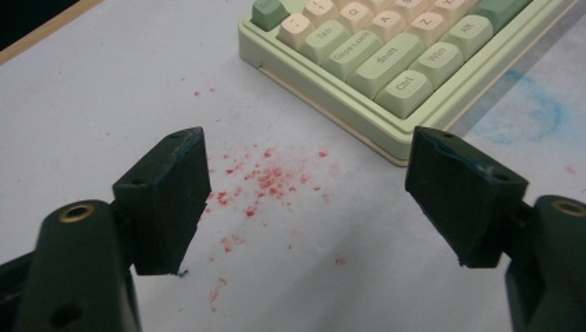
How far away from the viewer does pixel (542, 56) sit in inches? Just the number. 6.4
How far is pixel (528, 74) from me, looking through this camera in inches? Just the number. 6.3
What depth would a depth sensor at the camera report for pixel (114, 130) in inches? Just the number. 8.6
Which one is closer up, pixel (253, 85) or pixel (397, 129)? pixel (397, 129)
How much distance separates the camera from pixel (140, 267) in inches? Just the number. 3.1
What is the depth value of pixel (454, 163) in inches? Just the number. 3.3
